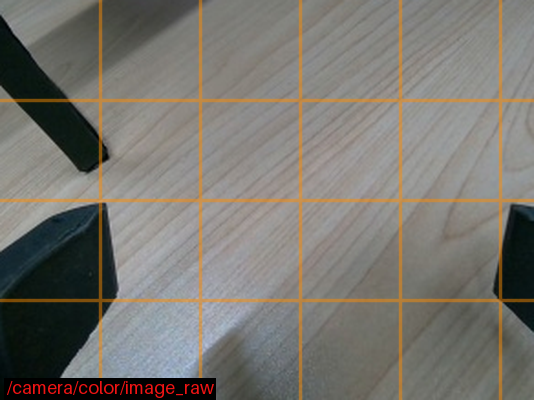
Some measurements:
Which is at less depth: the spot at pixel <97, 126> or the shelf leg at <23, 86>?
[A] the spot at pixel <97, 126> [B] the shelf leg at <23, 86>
B
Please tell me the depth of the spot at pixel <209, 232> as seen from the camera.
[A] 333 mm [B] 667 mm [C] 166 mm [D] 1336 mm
C
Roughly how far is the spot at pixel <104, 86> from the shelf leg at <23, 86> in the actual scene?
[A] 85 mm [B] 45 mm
A
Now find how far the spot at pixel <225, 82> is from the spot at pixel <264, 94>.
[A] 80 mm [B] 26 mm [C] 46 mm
B
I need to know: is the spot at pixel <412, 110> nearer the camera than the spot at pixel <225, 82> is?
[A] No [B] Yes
B
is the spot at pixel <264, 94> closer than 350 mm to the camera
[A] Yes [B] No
A
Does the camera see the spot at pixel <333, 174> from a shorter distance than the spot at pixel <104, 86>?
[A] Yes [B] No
A
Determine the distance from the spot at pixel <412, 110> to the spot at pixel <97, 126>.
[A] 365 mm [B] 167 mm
B
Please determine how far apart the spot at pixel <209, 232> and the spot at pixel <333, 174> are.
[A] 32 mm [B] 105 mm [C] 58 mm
C
